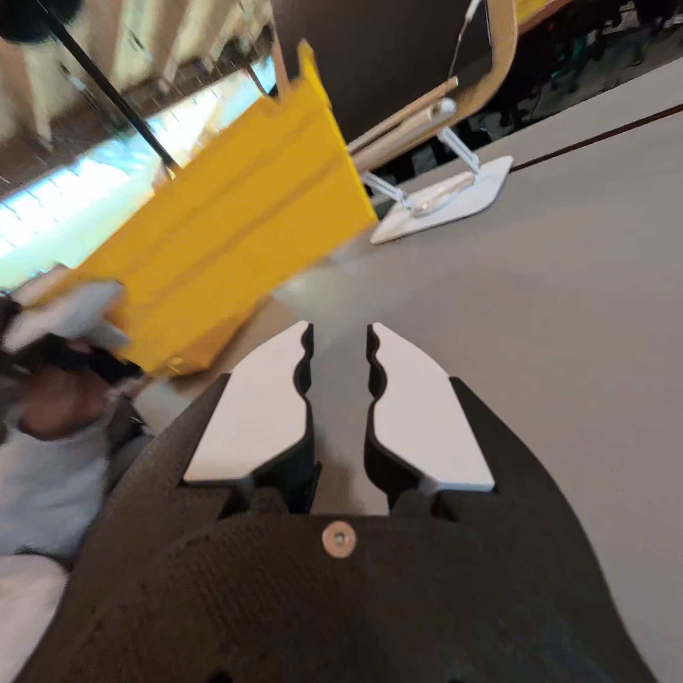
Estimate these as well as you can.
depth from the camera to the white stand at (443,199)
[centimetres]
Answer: Roughly 48.0 centimeters from the viewpoint.
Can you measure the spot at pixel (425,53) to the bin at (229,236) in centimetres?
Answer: 31.8 centimeters
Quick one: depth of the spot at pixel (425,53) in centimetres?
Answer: Maybe 31.9 centimeters.
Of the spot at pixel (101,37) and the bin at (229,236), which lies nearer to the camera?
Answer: The bin at (229,236), it seems.
